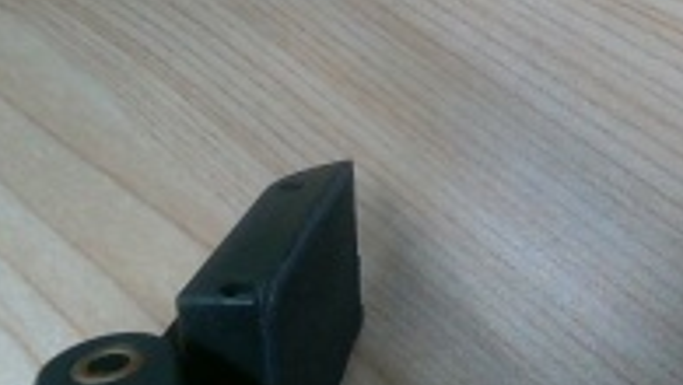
### Which is farther out, the surface at <285, 148> or the surface at <320, 169>?
A. the surface at <320, 169>
B. the surface at <285, 148>
B.

### what is distance of the surface at <621, 155> to the camera
A. 5.8 cm
B. 17.1 cm
C. 11.9 cm
D. 8.3 cm
C.

### Work out how far the surface at <320, 169> is from the surface at <285, 148>.
A. 3.7 cm
B. 1.4 cm
C. 6.0 cm
D. 2.3 cm
A.

### Could you estimate how far the surface at <551, 278> is from the camera?
A. 7.0 cm
B. 11.1 cm
C. 17.8 cm
B.

